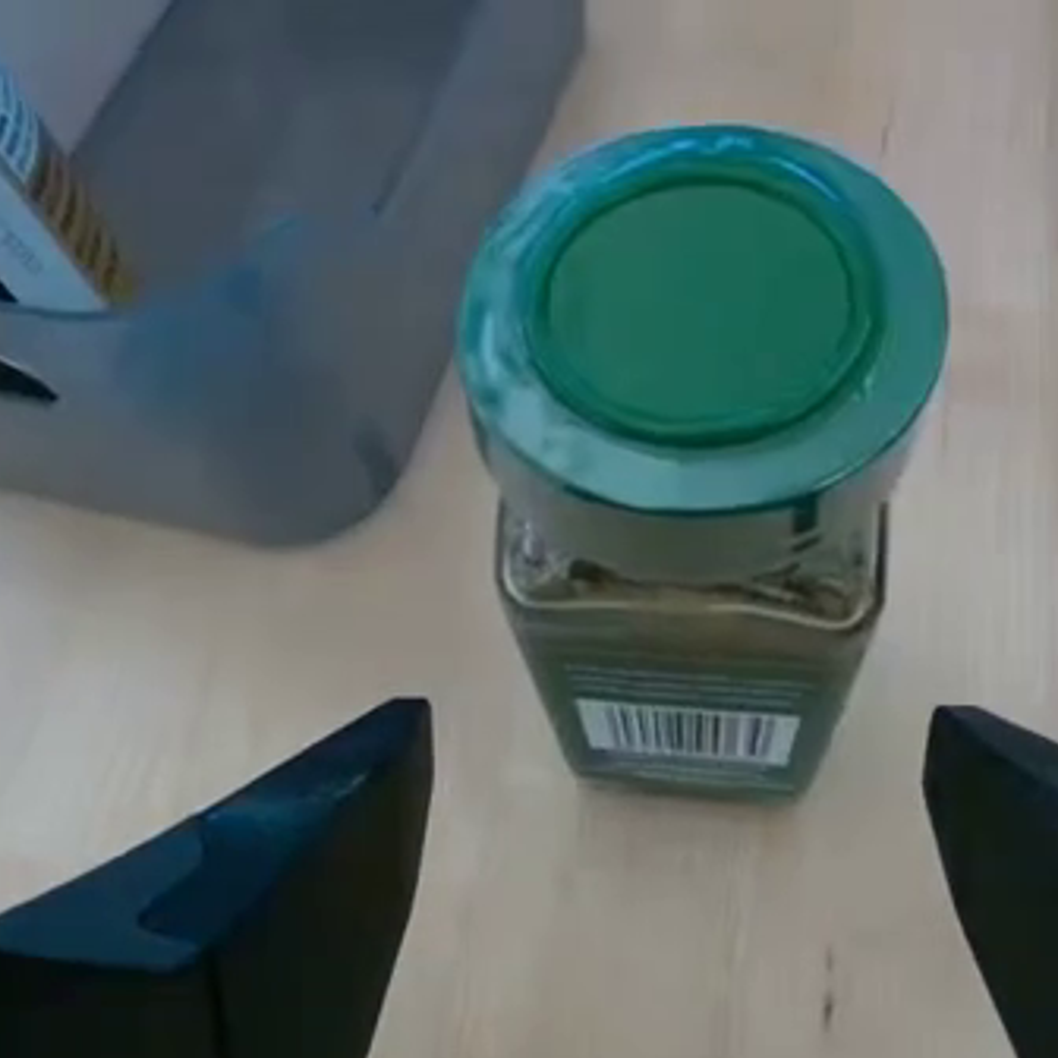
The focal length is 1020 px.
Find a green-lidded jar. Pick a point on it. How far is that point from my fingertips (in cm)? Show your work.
Where the fingertips would meet: pixel (658, 756), depth ≈ 11.0 cm
Green-lidded jar: pixel (703, 344), depth ≈ 8.6 cm
Forward = object depth - fingertip depth = 8.6 - 11.0 = -2.4 cm
Right of the fingertips ≈ 0.2 cm
Down from the fingertips ≈ -3.9 cm
Straight-line distance = √(forward² + right² + down²) = √((-2.4)² + 0.2² + (-3.9)²) = 4.6 cm
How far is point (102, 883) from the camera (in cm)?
6.9
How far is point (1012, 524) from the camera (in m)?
0.19
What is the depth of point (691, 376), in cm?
8.4
